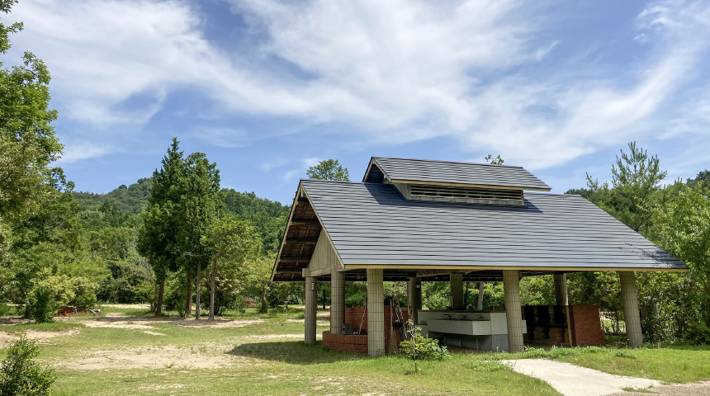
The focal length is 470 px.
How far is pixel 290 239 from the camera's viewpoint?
749 inches

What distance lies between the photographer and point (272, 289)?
44.8 metres

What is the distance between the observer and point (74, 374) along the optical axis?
39.0 feet

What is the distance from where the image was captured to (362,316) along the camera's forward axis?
1744 cm

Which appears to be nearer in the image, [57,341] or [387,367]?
[387,367]

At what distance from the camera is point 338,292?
57.6 feet

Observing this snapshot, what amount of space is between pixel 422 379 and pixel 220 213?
32894 mm

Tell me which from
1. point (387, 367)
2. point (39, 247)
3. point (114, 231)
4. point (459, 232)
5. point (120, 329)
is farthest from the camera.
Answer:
point (114, 231)

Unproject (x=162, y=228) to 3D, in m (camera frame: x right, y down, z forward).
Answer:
(-15.51, 2.49, 37.75)

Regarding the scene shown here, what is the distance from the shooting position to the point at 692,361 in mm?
11781

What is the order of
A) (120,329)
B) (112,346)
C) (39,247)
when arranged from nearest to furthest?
(112,346), (120,329), (39,247)

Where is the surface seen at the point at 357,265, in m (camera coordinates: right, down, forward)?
(0.06, 1.80, 12.54)

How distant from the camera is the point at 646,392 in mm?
8938

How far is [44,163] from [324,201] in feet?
41.3

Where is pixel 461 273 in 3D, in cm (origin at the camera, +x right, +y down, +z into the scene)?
(466, 332, 2062)

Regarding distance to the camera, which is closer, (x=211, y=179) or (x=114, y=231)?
(x=211, y=179)

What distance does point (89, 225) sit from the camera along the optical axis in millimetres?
76125

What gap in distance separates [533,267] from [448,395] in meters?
7.12

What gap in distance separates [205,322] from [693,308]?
28069mm

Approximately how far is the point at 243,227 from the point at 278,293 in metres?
10.4

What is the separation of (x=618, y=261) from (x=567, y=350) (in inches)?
155

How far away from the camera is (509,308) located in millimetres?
15102

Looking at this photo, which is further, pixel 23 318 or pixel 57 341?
pixel 23 318
